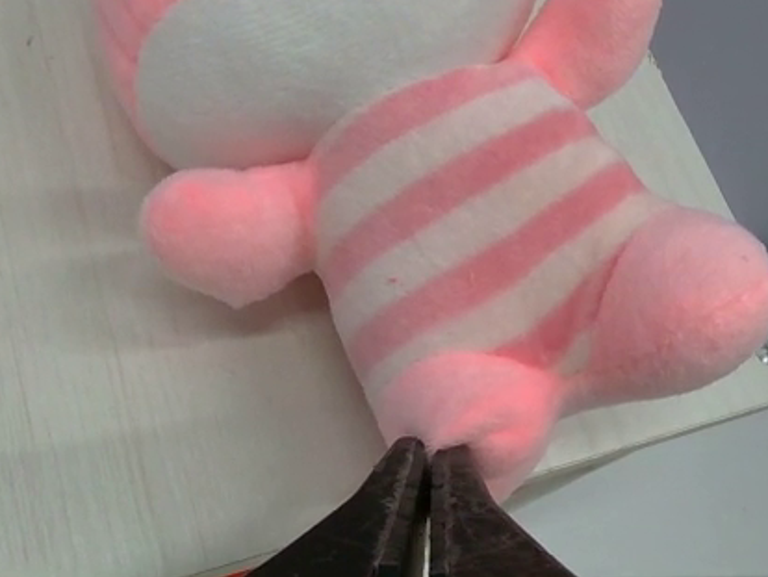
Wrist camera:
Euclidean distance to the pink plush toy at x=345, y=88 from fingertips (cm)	8
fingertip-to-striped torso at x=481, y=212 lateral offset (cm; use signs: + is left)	-1
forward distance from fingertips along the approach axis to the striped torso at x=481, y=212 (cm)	4
